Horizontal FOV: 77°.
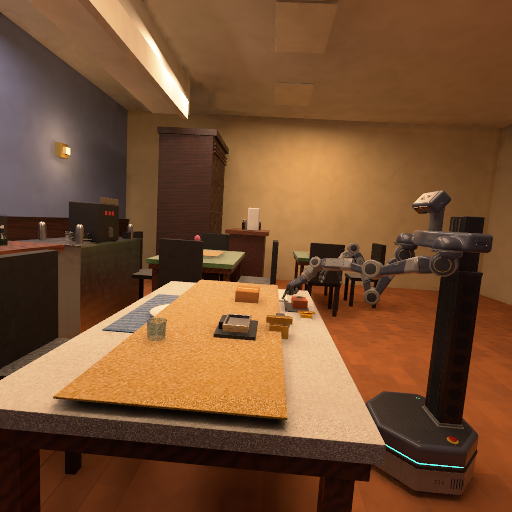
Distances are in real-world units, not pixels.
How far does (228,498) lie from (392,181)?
642.8cm

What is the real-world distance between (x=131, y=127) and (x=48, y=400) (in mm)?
6953

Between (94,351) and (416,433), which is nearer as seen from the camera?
(94,351)

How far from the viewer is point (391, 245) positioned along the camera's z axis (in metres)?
6.644

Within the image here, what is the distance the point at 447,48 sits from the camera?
3703 mm

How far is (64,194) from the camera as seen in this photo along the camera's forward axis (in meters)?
4.831

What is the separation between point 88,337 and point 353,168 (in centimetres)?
629.8

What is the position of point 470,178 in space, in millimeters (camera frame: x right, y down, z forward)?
(4330, -1565, 6422)

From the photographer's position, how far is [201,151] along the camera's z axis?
5.226 metres

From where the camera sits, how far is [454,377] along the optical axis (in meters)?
1.564

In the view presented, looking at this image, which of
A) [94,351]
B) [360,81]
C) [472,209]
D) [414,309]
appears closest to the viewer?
[94,351]

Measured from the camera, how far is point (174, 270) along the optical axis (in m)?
3.245

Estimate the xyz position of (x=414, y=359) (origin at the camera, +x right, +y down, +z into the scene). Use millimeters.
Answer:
(1514, 988, 3038)

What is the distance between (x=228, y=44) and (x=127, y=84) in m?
1.378

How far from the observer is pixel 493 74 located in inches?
166.60

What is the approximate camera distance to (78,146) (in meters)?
5.090

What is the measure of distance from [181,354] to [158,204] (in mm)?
4695

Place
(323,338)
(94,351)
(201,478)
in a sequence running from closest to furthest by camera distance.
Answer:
(94,351) < (323,338) < (201,478)

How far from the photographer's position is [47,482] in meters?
1.420

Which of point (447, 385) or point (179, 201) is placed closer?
point (447, 385)

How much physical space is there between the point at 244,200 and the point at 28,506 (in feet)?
20.181

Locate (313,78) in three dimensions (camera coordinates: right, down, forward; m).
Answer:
(0.845, -2.609, 4.676)
